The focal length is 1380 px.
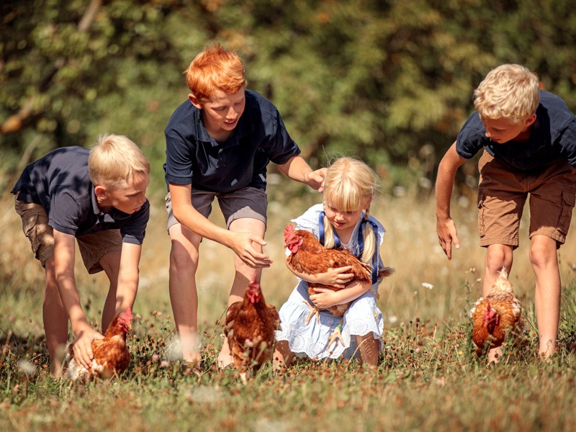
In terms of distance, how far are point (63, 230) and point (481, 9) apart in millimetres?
16143

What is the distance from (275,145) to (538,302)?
2019 millimetres

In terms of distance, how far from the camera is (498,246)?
9268 mm

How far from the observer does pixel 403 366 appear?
8.38m

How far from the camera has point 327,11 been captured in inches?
907

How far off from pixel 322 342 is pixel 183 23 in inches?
560

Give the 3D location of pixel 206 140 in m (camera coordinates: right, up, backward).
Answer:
(-0.51, 0.48, -8.69)

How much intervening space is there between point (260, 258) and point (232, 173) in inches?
57.1

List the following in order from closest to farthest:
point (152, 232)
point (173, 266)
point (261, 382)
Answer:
point (261, 382) → point (173, 266) → point (152, 232)

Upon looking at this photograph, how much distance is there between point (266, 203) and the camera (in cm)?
967

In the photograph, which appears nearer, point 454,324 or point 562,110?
point 562,110

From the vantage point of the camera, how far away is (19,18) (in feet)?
56.3

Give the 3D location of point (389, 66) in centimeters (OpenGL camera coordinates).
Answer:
(175, 259, -2391)

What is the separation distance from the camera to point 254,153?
9.17 m

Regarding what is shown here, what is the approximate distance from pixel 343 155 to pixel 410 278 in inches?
237

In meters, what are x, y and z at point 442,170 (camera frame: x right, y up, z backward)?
(1.03, 0.31, -9.24)

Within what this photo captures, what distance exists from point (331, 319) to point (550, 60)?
15.7 m

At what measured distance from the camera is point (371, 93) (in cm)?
2393

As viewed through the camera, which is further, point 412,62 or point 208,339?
point 412,62

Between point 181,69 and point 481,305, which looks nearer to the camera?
point 481,305

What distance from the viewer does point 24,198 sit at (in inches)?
368

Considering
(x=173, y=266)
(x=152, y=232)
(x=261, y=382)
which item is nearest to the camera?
(x=261, y=382)

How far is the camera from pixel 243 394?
6981mm
